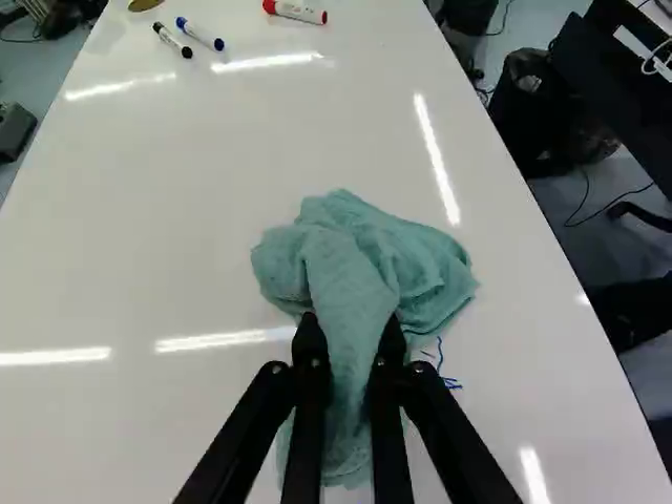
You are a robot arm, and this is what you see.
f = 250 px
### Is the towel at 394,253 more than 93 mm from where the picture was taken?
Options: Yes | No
Yes

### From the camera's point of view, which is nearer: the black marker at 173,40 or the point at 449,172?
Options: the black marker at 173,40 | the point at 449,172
the point at 449,172

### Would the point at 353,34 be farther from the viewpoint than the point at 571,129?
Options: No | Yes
No

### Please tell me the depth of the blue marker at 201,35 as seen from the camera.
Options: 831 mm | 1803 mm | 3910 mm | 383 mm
383 mm

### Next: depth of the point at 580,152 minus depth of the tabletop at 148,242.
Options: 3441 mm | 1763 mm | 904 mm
904 mm

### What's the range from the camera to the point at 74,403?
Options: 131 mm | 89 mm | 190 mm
190 mm

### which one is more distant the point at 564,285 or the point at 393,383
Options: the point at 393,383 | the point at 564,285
the point at 564,285

